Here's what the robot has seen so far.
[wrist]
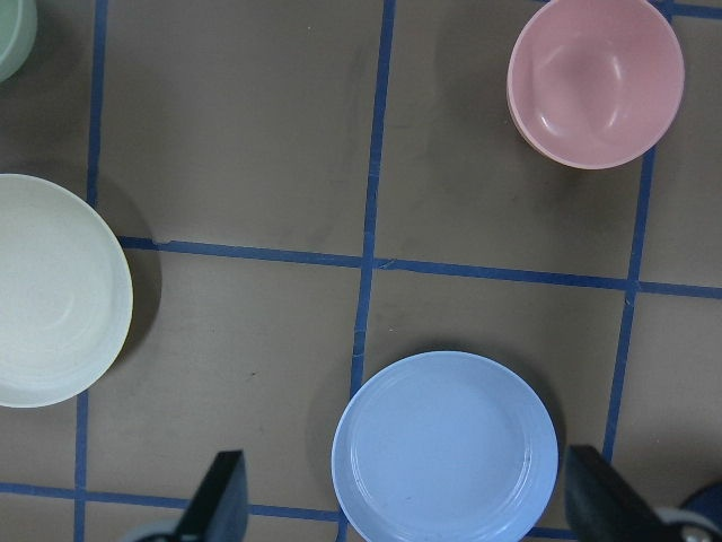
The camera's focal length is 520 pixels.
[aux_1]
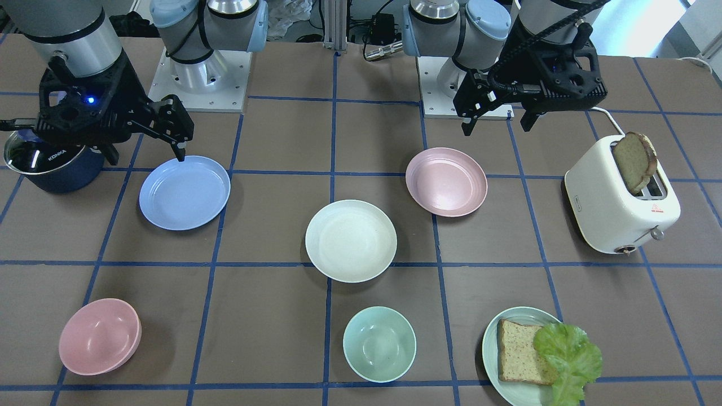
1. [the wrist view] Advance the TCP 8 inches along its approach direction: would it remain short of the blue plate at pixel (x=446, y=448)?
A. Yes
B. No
A. Yes
